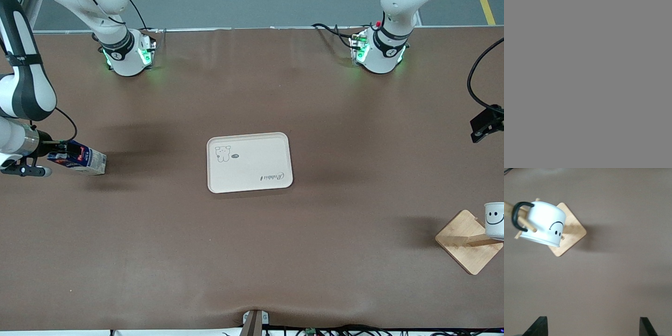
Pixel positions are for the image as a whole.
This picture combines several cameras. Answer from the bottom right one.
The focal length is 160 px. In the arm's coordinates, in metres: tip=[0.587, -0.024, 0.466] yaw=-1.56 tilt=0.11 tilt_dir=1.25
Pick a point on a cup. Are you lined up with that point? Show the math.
Cup: at (542, 222)
Where the gripper would land: (613, 275)
Error right in the picture ≈ -0.143 m
Error up in the picture ≈ 0.154 m
Picture right, in the arm's axes = (cos(yaw), sin(yaw)) = (cos(-1.56), sin(-1.56)) = (0.011, -1.000)
Picture up, in the arm's axes = (-sin(yaw), cos(yaw)) = (1.000, 0.011)
Move = error right * picture right + error up * picture up = -0.143 * (0.011, -1.000) + 0.154 * (1.000, 0.011) = (0.152, 0.145) m
Target = tip + move = (0.587, -0.024) + (0.152, 0.145) = (0.739, 0.121) m
Length of the move = sqrt(0.152^2 + 0.145^2) = 0.210 m
Lined up (within 0.02 m)? 0.210 >= 0.02, so no
